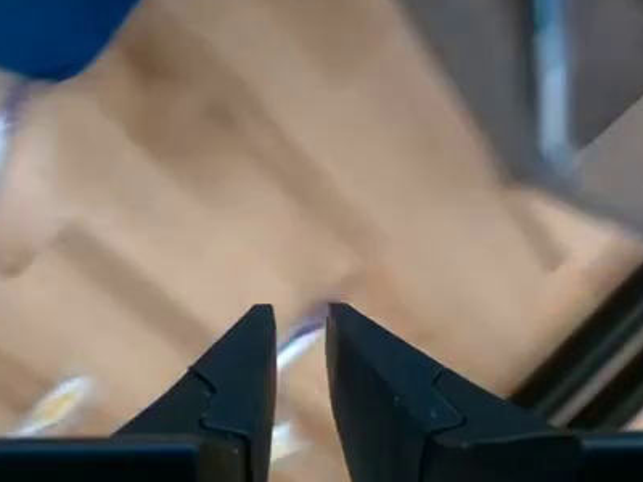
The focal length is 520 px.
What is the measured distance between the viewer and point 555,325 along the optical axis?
13.84 inches

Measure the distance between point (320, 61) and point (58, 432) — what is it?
0.765 feet

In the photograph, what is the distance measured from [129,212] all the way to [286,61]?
0.10 m

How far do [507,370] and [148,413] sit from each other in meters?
0.32

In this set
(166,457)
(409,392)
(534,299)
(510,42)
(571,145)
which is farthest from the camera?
(534,299)

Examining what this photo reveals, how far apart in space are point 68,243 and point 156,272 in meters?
0.04

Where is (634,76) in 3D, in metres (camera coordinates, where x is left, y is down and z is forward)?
(-0.175, -0.093, 0.315)

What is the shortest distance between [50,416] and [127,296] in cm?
7.6

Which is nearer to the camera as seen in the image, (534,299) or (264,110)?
(264,110)

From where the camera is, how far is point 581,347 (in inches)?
13.89

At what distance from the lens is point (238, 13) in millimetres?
239

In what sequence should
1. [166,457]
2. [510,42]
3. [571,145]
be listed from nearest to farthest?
[166,457] → [510,42] → [571,145]

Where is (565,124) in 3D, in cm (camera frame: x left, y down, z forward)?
(-13.4, -6.5, 30.8)

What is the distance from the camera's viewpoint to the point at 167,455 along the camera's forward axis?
1.34 inches

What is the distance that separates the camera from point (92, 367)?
25.9cm

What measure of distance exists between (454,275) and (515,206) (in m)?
0.05

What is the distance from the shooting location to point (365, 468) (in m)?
0.09

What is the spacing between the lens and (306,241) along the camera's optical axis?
28.0 cm

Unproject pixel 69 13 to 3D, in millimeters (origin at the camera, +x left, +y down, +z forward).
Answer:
(107, -97, 212)

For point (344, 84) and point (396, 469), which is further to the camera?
point (344, 84)

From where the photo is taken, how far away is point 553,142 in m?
0.31

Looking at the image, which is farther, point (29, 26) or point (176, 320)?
point (176, 320)

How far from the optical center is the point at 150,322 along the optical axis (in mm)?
263
